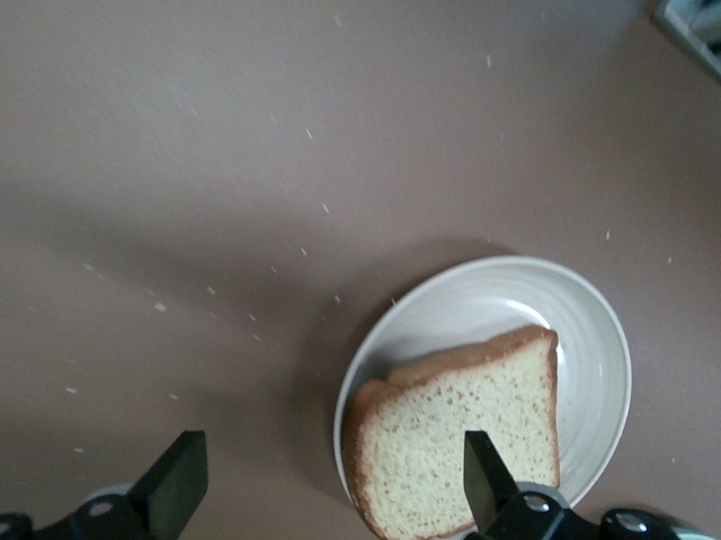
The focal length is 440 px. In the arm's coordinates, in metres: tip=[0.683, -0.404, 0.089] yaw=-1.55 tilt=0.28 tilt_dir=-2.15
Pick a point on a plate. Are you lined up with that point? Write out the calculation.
Plate: at (477, 300)
Spot straight below the gripper: (307, 341)
Offset right in the picture ≈ 0.103 m
Offset up in the picture ≈ 0.019 m
Picture right, in the arm's axes = (cos(yaw), sin(yaw)) = (cos(-1.55), sin(-1.55)) = (0.021, -1.000)
Picture up, in the arm's axes = (-sin(yaw), cos(yaw)) = (1.000, 0.021)
Move = offset right × picture right + offset up × picture up = 0.103 × (0.021, -1.000) + 0.019 × (1.000, 0.021) = (0.021, -0.103) m
Goal = tip + move = (0.683, -0.404) + (0.021, -0.103) = (0.704, -0.507) m
Distance to move = √(0.021² + (-0.103)²) = 0.105 m
Lined up (within 0.02 m)? 0.105 ≥ 0.02, so no
